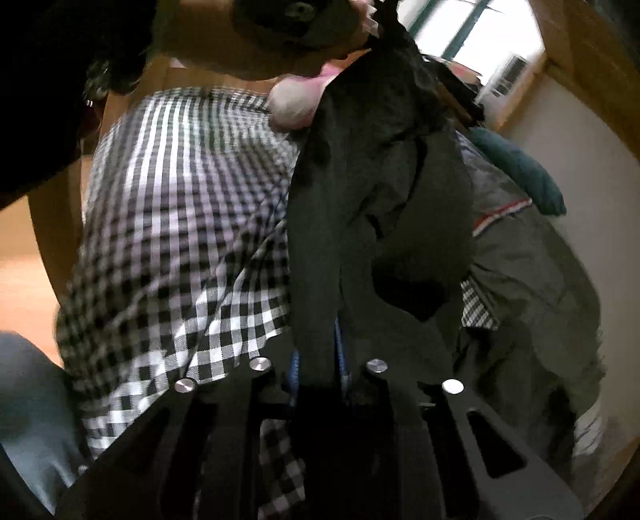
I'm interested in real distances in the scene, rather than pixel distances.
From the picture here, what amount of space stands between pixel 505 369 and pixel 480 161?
0.51 meters

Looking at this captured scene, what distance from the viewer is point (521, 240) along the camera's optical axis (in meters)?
0.39

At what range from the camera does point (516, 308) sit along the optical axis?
349mm

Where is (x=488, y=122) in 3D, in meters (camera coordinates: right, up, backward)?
(0.870, 0.726, -0.924)

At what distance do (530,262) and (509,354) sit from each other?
1.017 feet

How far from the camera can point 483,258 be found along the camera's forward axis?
0.41 metres

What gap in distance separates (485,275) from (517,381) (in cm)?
25.5

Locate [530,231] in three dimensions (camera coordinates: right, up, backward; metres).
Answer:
(0.461, 0.066, -0.400)

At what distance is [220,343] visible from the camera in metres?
0.15

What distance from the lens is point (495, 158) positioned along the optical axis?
62.5cm

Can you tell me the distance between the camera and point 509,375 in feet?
0.54

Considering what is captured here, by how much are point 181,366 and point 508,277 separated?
0.51 meters

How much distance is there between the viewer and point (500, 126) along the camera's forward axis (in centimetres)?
86.5

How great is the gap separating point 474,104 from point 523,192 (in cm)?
63.9

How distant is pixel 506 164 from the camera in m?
0.61

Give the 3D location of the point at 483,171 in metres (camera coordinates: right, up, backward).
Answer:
(0.378, 0.211, -0.460)

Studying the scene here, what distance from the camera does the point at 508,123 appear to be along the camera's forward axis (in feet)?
2.78
